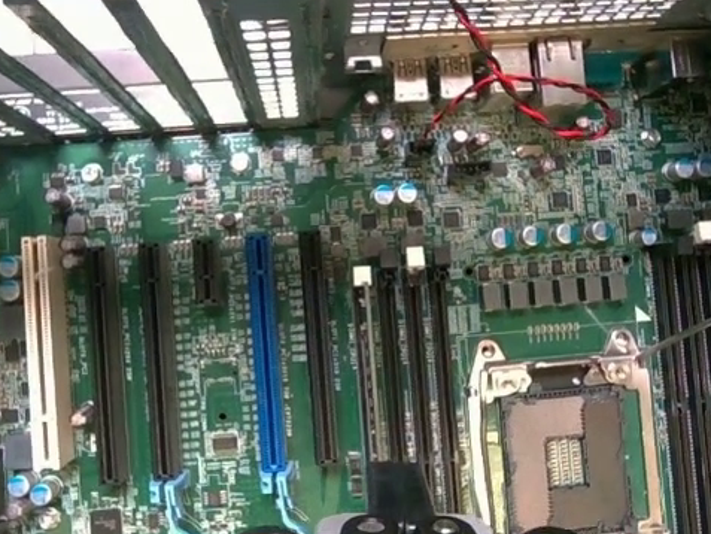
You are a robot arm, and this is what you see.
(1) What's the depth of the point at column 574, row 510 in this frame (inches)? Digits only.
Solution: 9.3
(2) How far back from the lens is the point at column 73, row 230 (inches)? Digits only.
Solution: 8.9
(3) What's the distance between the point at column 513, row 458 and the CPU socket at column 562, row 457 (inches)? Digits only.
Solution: 0.8
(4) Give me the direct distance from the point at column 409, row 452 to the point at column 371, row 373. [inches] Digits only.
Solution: 1.4
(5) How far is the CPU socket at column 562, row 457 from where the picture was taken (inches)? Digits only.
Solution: 9.4
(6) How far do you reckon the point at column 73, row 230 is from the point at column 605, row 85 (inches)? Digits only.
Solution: 8.8
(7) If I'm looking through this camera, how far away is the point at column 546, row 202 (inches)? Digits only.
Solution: 9.6
